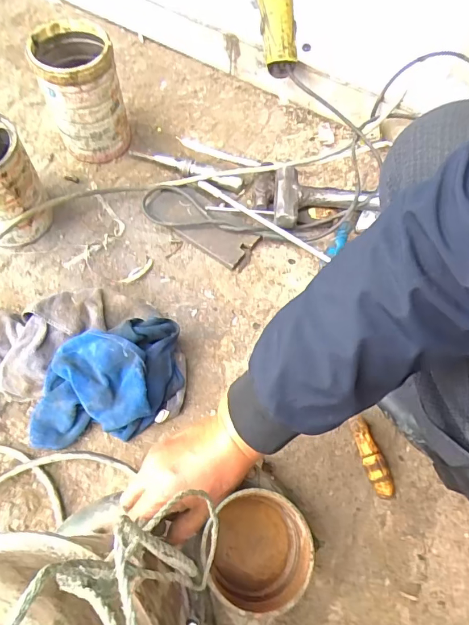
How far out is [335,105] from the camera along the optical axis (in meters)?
0.822

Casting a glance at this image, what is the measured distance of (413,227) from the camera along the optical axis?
265 mm

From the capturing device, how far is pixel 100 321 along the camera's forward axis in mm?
624

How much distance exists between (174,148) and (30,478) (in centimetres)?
63.4

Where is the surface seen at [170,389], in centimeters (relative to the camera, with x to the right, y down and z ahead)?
(-9.0, 10.8, 59.6)

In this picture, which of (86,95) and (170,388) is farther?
(86,95)

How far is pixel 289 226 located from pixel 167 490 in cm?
48.5

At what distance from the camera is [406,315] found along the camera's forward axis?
0.279 meters

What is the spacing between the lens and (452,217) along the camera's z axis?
0.823 feet

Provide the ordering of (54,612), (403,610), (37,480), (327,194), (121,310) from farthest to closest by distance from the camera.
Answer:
1. (327,194)
2. (121,310)
3. (37,480)
4. (403,610)
5. (54,612)

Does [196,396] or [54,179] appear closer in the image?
[196,396]

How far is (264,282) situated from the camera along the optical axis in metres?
0.710

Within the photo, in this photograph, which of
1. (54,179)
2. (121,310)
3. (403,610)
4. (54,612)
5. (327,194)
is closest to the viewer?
(54,612)

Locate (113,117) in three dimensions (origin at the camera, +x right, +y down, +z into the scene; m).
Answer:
(-0.214, -0.346, 0.750)

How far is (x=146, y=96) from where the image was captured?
0.902 meters

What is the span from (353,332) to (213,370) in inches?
14.71

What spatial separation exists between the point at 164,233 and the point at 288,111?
396mm

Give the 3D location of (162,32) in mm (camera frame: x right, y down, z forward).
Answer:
(-169, -659, 996)

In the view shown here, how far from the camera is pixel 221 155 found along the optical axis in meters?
0.821

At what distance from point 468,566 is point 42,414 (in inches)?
23.30

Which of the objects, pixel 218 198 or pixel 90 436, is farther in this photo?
pixel 218 198

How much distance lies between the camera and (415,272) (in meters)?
0.265

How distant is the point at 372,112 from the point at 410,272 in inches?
25.27
